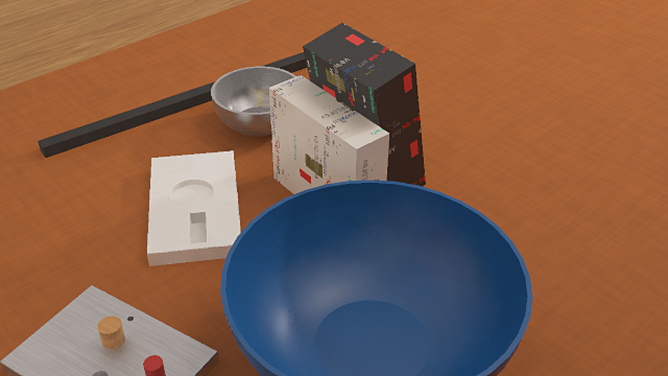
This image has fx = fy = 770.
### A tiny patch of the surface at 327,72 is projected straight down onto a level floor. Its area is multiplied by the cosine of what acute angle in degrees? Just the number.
79

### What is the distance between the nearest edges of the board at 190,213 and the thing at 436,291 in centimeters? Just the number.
4.8

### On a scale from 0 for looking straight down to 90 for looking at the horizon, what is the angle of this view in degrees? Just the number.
51

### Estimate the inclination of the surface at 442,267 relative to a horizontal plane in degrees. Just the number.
46

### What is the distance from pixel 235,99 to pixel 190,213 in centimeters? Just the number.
16.2

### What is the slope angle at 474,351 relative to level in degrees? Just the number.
43

